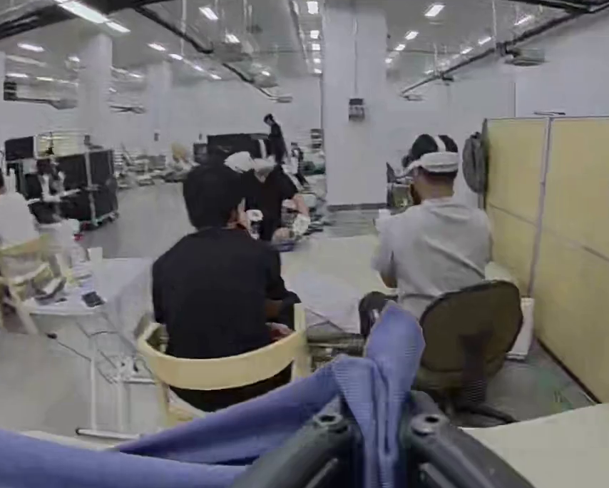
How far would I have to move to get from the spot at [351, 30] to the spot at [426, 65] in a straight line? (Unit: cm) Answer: Looks like 176.0cm.
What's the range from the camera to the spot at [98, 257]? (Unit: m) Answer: Roughly 1.966m from the viewpoint.
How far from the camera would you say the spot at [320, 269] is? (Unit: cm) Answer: The camera is 243.5cm from the spot at [320, 269].
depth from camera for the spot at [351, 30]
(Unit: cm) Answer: Depth: 586.4cm.
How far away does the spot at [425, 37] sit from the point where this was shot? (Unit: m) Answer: About 6.619m from the camera.
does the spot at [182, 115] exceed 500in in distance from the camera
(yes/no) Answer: No
